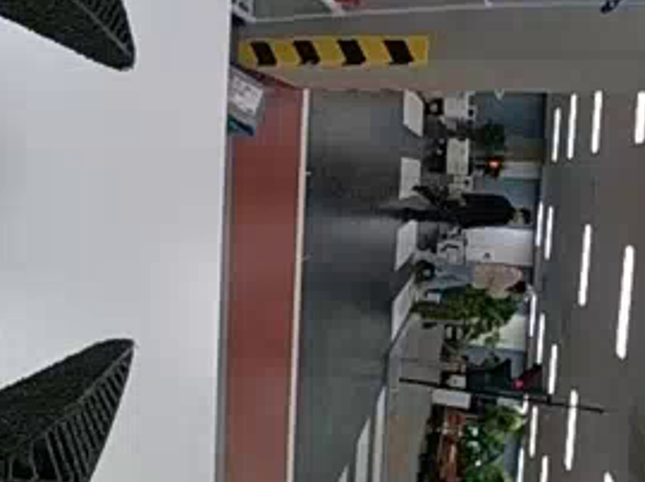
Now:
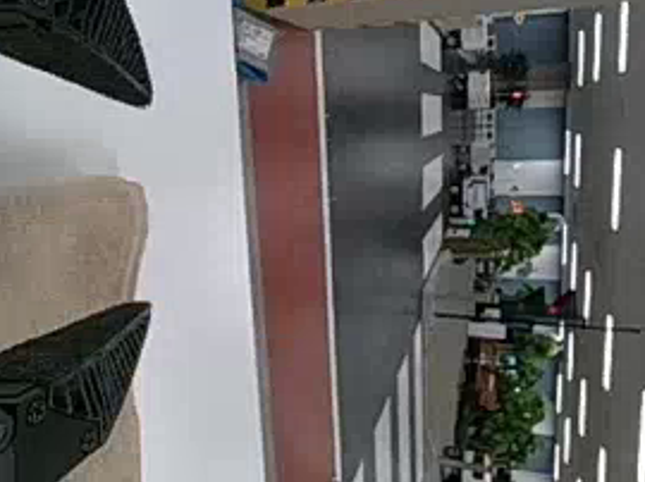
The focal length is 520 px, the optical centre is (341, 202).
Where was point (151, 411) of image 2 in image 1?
out of view
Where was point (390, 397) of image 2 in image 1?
[348, 465]
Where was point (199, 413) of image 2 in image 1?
out of view
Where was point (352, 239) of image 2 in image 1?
[322, 298]
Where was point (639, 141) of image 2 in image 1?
[608, 221]
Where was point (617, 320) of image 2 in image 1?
[581, 398]
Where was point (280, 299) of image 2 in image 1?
[244, 356]
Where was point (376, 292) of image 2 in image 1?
[342, 353]
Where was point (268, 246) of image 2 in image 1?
[237, 301]
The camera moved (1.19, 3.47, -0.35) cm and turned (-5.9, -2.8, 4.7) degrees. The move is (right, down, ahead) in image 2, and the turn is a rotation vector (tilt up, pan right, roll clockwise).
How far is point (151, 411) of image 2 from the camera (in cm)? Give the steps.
Same point in image 1: out of view, so can't triangulate
Depth ≈ 37.5 cm
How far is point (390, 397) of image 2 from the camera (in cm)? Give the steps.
Same point in image 1: (348, 465)
Lens distortion: small
Without the rotation = (348, 465) rotated by (5.9, 2.8, -4.7) degrees = (391, 399)
Disparity in y = 399 - 397 = 2 px, too small to triangulate
Depth ≈ 504.4 cm
